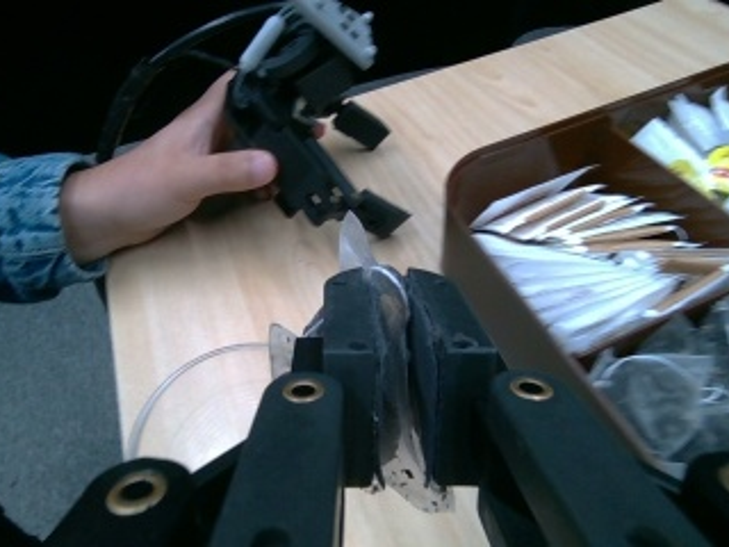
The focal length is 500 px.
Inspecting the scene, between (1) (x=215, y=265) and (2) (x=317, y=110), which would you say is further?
(1) (x=215, y=265)

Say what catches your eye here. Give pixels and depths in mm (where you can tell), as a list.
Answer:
- box (497,258): 244 mm
- small clear plastic packet (358,245)

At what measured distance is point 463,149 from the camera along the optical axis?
0.381 m

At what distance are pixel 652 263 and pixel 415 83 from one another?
28.1 centimetres

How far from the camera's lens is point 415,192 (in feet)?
1.166

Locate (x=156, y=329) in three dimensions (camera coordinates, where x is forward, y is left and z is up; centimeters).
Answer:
(29.6, 12.7, -3.4)

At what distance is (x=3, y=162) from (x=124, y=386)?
0.511 feet

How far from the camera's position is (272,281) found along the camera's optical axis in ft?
1.026

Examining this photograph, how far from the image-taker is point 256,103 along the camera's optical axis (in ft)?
0.874

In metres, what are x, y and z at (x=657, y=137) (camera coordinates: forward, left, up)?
(0.301, -0.174, 0.081)

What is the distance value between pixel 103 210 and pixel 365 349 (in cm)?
26.8

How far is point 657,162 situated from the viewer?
28.0 centimetres

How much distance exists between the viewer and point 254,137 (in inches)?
10.91

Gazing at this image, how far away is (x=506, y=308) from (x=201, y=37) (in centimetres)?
21.5

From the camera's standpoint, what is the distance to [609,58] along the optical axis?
444mm

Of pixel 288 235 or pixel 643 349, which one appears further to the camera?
pixel 288 235

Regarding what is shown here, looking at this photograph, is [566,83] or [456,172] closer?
[456,172]

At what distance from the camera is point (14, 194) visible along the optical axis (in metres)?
0.275
